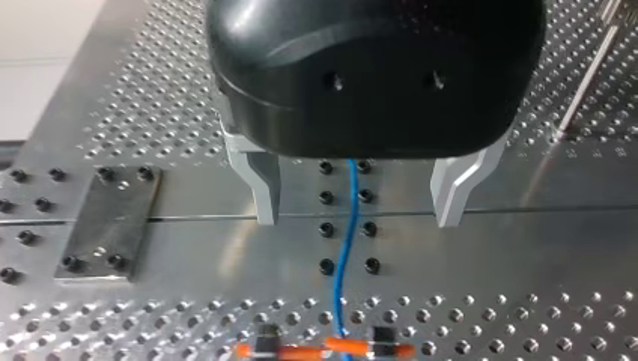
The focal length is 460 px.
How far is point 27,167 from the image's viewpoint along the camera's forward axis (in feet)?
1.215

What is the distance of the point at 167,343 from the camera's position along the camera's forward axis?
0.903ft

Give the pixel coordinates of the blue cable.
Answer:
(349,227)

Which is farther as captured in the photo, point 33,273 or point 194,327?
point 33,273

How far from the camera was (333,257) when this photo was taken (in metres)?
0.311

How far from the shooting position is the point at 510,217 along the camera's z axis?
32.9cm

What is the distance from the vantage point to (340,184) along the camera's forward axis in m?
0.353

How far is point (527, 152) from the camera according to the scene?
1.212 feet

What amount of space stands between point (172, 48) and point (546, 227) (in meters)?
0.390

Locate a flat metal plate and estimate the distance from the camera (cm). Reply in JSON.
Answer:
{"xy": [109, 221], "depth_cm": 32.8}

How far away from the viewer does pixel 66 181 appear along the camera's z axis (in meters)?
0.360

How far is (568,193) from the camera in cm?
34.2

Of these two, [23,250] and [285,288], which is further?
[23,250]

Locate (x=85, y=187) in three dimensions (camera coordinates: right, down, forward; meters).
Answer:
(-0.185, -0.006, 0.356)

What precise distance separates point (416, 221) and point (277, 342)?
23.7 cm

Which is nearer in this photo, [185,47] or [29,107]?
[185,47]

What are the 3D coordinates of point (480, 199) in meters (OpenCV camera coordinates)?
(0.116, 0.003, 0.341)

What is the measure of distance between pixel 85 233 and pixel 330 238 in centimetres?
17.2

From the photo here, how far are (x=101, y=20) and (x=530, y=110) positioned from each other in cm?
45.9
